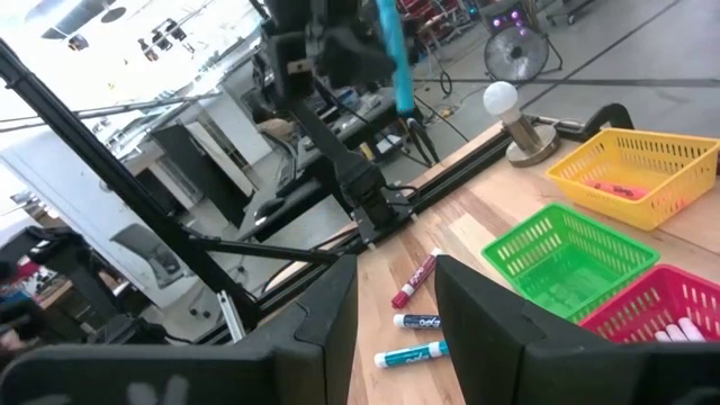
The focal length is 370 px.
- Which side of centre, right or left, is the only one the part of the green basket @ x=568, y=260 is present in?
A: right B: left
- A
- Which way, right or left, should you tell someone standing behind the camera and facing the same way to turn so the green basket @ x=568, y=260 is straight ahead?
A: left B: right
- B
- If you stood in front of the camera facing into its lens, which hand would be on the side of the red basket @ x=668, y=296: right or left?
A: left B: right
- A
